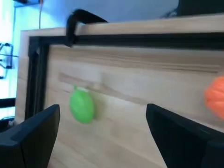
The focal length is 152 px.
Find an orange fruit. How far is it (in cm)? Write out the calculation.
Pixel: (220, 99)
Edges: (220, 76), (220, 117)
Apparent size = 117 - 76 = 41 px
True size ~ 4.7 cm
Distance from the camera = focal length * true size / apparent size = 152 * 4.7 / 41 = 17.4 cm
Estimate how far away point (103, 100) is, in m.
0.31
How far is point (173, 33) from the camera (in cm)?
21.5
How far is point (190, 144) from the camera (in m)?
0.07
